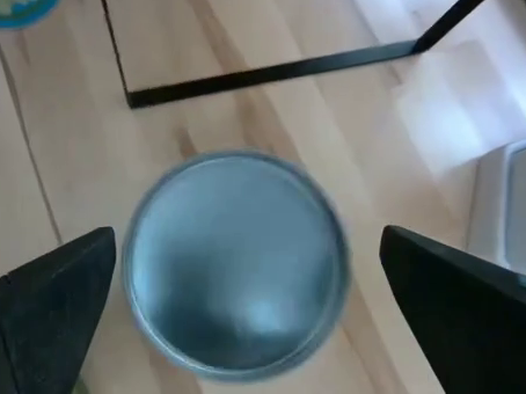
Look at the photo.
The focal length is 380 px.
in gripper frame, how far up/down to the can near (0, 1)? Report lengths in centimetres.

up: 7.8 cm

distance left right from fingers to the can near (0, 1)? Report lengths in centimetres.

left: 13.0 cm

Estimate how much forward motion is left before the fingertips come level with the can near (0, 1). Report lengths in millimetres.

129 mm

